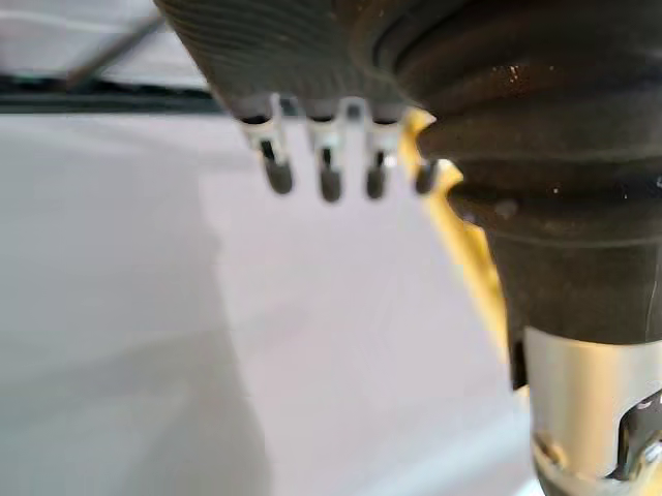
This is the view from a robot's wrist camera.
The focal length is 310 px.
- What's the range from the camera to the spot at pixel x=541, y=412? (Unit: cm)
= 9.3
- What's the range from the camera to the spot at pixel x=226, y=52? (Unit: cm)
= 7.4
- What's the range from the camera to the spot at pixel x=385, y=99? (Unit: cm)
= 8.8
